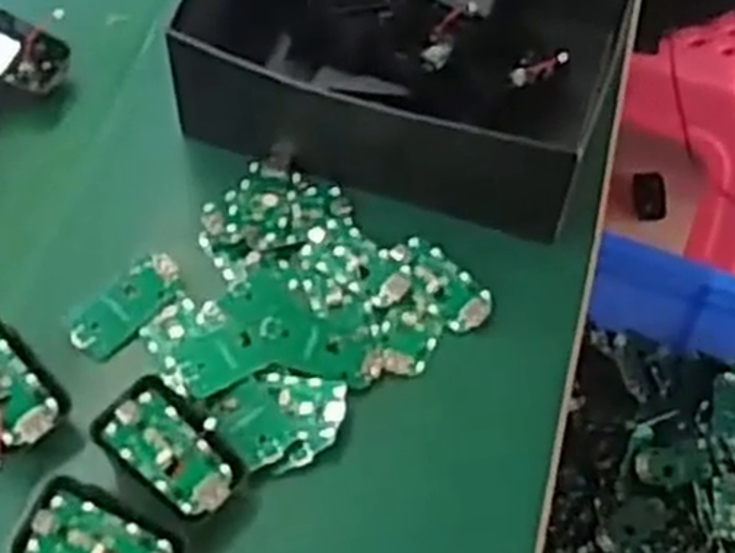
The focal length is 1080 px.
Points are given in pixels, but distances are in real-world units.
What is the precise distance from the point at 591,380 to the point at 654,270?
0.11 metres

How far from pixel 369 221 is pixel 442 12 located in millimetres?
159

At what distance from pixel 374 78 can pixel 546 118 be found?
113 mm

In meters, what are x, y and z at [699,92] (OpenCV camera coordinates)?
(0.327, -0.181, 1.049)

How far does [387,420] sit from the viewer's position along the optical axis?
1.841 feet

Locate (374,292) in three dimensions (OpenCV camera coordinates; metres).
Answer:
(0.004, 0.009, 0.593)

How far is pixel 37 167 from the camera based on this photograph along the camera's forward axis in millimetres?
665

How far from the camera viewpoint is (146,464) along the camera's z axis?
516mm

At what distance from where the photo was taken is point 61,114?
2.244 ft

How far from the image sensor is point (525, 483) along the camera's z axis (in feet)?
1.79

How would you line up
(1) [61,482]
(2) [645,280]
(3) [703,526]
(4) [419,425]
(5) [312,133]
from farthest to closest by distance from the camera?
(2) [645,280] > (3) [703,526] > (5) [312,133] > (4) [419,425] > (1) [61,482]

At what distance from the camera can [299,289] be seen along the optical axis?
595 mm

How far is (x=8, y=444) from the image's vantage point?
0.53m

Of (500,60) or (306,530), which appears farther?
(500,60)

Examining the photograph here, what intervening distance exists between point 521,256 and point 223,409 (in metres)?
0.19

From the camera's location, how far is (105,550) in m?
0.49

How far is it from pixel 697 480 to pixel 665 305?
180 mm

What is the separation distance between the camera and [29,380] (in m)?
0.54

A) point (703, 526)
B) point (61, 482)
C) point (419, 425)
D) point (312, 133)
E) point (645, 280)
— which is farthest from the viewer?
point (645, 280)

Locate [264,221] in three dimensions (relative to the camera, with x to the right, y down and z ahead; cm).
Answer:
(-5.6, -3.1, 60.6)

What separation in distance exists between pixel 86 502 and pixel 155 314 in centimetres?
11.8

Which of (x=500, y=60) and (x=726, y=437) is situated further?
(x=726, y=437)

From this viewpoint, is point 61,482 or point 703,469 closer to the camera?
point 61,482
